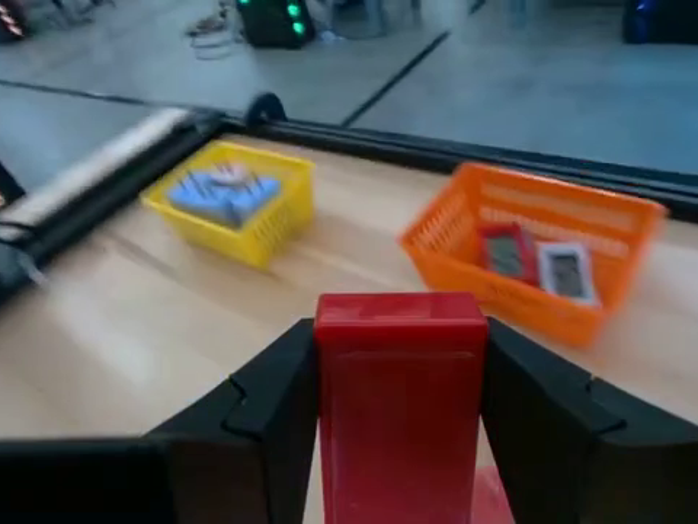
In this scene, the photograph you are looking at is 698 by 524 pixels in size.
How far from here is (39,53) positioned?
15.244 feet

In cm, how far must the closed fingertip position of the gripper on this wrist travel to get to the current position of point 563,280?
27.6

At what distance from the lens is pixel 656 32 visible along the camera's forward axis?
230.7 centimetres

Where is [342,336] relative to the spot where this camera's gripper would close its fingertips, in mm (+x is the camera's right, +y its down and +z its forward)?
(-14, -3, -19)

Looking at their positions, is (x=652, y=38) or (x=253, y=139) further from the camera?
(x=652, y=38)

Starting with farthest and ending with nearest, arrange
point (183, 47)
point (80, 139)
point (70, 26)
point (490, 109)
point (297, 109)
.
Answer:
point (70, 26) > point (183, 47) > point (80, 139) > point (297, 109) > point (490, 109)

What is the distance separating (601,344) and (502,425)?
27.4 cm

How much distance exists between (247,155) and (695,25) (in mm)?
2664

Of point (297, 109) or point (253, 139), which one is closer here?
point (253, 139)

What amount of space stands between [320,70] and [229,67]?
830mm

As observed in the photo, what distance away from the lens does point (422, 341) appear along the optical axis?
9.0cm

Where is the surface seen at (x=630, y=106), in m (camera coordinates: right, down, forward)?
(1.222, -0.672, 2.001)

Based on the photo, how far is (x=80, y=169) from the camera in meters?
0.691

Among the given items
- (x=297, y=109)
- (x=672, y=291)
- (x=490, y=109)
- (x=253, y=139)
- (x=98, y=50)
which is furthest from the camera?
(x=98, y=50)

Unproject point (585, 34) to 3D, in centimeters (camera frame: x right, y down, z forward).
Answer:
(132.7, -127.7, 258.8)

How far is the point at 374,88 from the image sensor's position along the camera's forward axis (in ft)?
8.785

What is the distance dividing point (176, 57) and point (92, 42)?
1376 millimetres

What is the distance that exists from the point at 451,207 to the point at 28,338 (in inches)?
16.41

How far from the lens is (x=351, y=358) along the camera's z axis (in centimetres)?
9.1

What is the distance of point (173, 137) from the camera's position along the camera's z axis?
2.201 feet

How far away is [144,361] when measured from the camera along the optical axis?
40.0 cm

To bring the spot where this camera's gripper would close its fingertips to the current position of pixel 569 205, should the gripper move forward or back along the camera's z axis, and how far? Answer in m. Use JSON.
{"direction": "forward", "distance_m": 0.253}

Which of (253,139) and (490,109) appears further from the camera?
(490,109)

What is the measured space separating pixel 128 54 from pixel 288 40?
5.690ft

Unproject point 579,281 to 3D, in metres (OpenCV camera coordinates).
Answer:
(0.168, 0.014, 0.339)

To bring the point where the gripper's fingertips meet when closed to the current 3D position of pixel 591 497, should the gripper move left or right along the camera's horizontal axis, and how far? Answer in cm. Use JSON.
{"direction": "right", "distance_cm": 1.9}

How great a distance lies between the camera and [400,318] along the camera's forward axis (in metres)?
0.092
